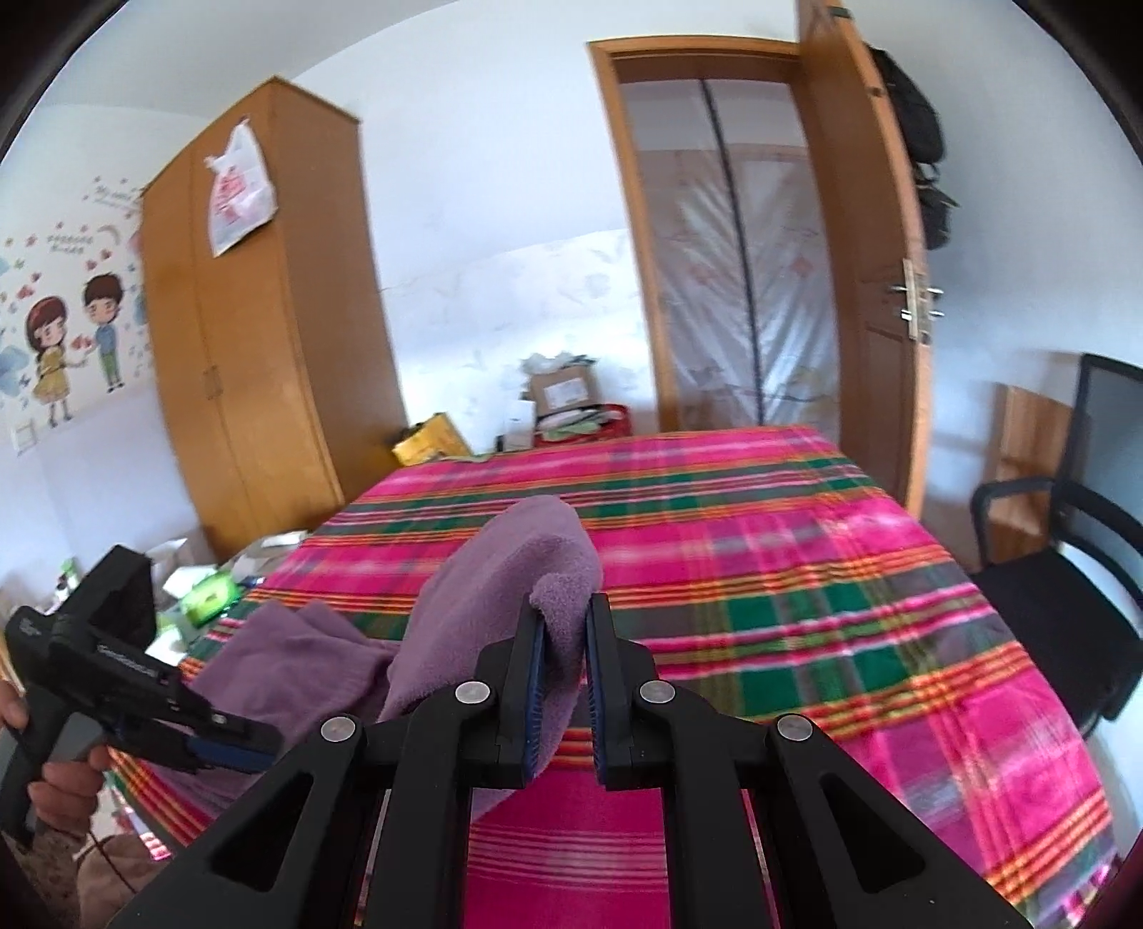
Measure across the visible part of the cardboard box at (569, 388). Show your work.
Actual size: about 22.2 cm
Endpoints: (531, 397), (596, 382)
Size in pixels = sqrt((596 - 531)^2 + (397 - 382)^2) = 67 px
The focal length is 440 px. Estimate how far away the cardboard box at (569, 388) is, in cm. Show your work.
Distance = focal length * actual size / size in pixels = 440 * 22.2 / 67 = 145.8 cm
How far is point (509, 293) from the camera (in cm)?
143.3
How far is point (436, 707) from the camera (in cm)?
7.1
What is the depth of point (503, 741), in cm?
6.8
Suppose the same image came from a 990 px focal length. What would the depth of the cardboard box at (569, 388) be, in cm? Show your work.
Distance = focal length * actual size / size in pixels = 990 * 22.2 / 67 = 328.0 cm
